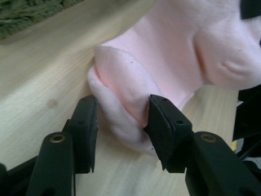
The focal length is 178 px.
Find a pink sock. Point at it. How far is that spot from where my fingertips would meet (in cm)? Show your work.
Where the fingertips would meet: at (121, 109), depth ≈ 11.4 cm
Pink sock: at (178, 49), depth ≈ 12.7 cm
Ahead = object depth - fingertip depth = 12.7 - 11.4 = 1.3 cm
Right of the fingertips ≈ 4.2 cm
Down from the fingertips ≈ -4.3 cm
Distance = sqrt(ahead^2 + right^2 + down^2) = sqrt(1.3^2 + 4.2^2 + (-4.3)^2) = 6.1 cm
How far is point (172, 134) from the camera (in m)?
0.069
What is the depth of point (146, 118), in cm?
9.7
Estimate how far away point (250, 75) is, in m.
0.105
